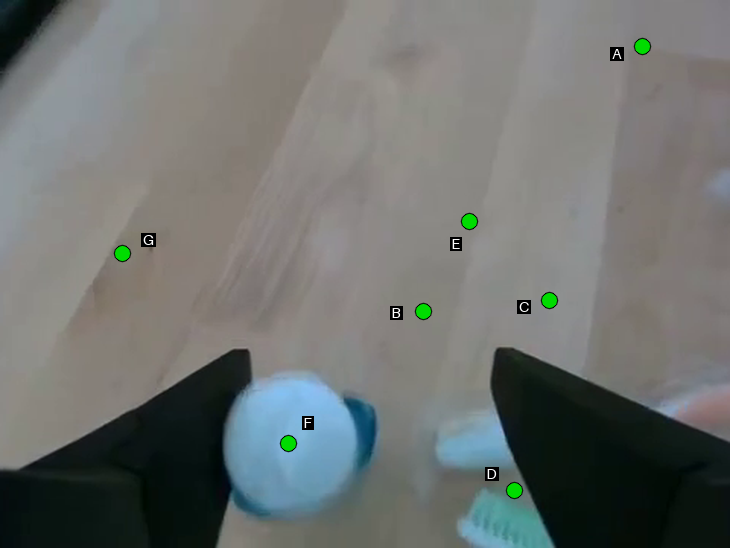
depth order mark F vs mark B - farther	Mark B.
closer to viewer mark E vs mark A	Mark E.
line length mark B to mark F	4.5 inches.
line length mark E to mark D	3.9 inches.
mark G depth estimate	7.8 inches.
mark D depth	6.3 inches.
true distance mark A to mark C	5.6 inches.
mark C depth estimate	7.4 inches.
